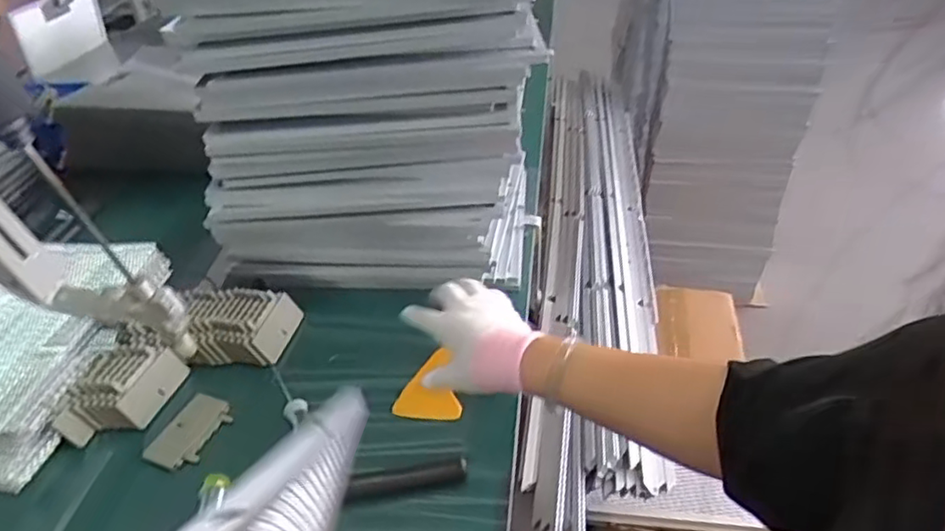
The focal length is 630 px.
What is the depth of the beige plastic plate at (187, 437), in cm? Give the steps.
Edges: (223, 400), (160, 467)
Real span ~ 9.5 cm
Apparent span = sqrt((223 - 160)**2 + (467 - 400)**2) = 92 px
Depth = focal length * real span / apparent span = 630 * 9.5 / 92 = 65.1 cm
